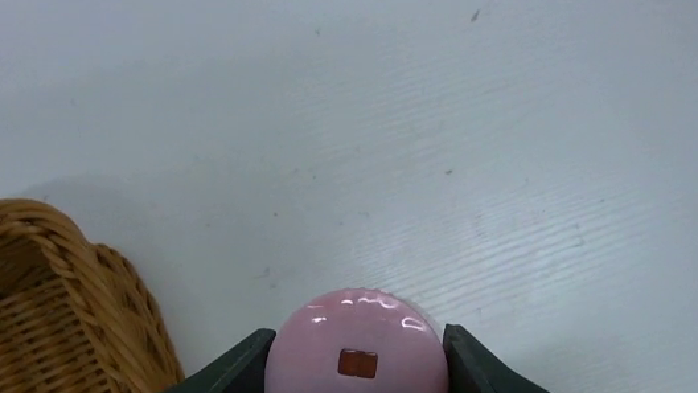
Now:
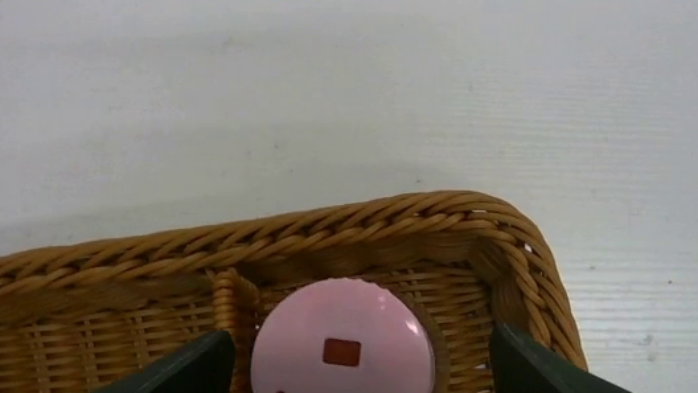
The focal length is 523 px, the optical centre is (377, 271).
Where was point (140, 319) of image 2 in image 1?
out of view
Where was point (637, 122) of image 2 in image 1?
[218, 76]
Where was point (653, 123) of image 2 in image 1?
[232, 72]
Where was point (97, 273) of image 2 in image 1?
out of view
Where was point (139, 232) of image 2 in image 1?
out of view
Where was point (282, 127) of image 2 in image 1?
out of view
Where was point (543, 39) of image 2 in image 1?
[123, 28]
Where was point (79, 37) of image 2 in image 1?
out of view
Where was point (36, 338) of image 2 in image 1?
out of view
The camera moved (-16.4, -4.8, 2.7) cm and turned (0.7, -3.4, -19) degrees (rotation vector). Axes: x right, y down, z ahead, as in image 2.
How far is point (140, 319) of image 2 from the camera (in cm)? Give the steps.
Same point in image 1: out of view, so can't triangulate
Estimated depth ≈ 24.6 cm
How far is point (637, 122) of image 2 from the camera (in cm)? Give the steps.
Same point in image 1: (218, 76)
Lens distortion: small
Without the rotation = (218, 76) rotated by (-0.7, 3.4, 19) degrees = (321, 50)
Shift in x = 321 - 637 = -316 px
Pixels from centre = 321 - 377 = -56 px
Depth = (focal length * move right - pixels from centre * move ahead) / shift = (523 * (-16.4) - (-56) * 2.7) / (-316) = (-8577.2 - (-151.2)) / (-316) = -8426 / (-316) = 26.7 cm
